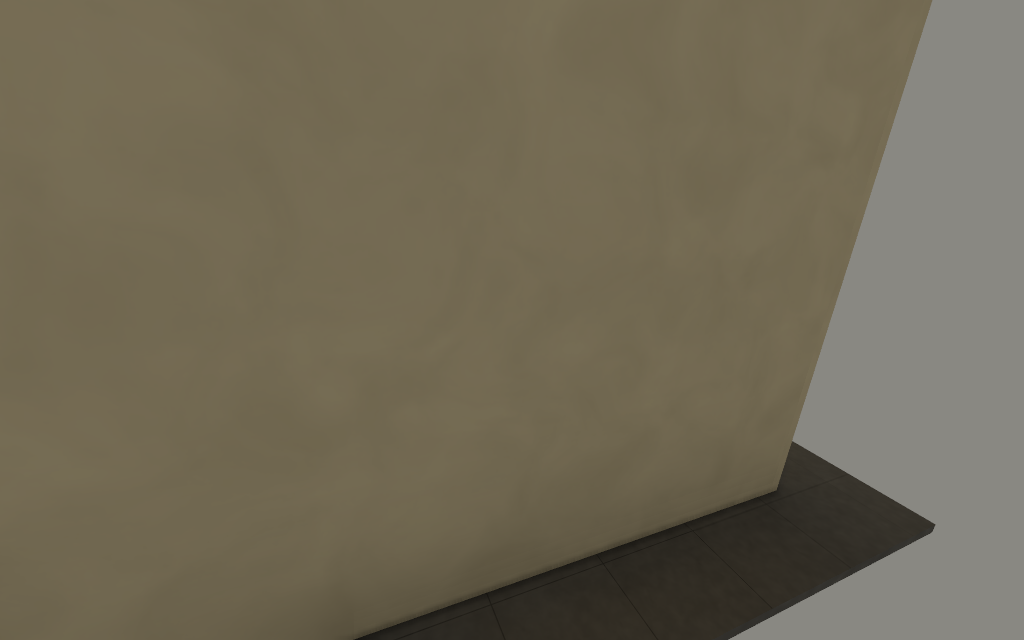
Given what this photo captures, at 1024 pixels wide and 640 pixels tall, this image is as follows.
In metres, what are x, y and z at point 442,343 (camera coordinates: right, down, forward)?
(-0.198, 0.067, 1.206)

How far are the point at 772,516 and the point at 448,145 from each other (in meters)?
2.256

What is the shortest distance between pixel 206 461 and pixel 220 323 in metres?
0.366

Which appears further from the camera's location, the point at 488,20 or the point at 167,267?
the point at 488,20

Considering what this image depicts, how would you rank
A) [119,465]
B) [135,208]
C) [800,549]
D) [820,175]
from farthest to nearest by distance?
1. [800,549]
2. [820,175]
3. [119,465]
4. [135,208]

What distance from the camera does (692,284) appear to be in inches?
60.08

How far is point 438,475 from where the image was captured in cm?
134.7

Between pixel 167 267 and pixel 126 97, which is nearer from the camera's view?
pixel 126 97

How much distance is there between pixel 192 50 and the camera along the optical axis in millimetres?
803

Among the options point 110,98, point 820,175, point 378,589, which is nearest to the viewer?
point 110,98

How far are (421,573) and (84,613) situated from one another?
2.832ft

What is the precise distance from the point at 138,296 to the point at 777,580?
7.692ft

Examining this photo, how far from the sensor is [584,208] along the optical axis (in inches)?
49.21

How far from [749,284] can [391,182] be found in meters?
1.384

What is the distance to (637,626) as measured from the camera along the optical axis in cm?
152.3

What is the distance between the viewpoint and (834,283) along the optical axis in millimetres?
1872

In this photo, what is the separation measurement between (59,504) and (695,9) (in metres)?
2.020

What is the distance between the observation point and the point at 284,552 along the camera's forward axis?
1217 millimetres

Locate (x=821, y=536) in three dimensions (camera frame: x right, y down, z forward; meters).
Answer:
(1.446, 1.011, 1.975)

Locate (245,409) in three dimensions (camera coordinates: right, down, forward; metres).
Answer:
(-0.661, 0.222, 1.049)

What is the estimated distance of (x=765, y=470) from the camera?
215.1 cm

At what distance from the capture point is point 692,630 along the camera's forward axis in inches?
59.86

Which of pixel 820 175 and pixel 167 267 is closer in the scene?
pixel 167 267
